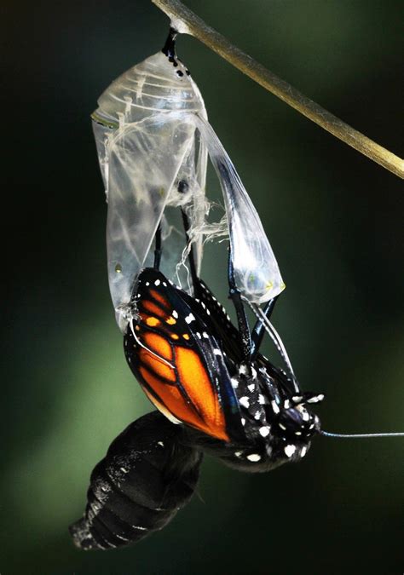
the chrysalis casing major axis length (centimetres):
2.7
the monarch butterfly at [200, 409] span across (centimetres):
2.0
the chrysalis casing width (centimetres):
1.3
depth to the chrysalis casing (centimetres):
12.1
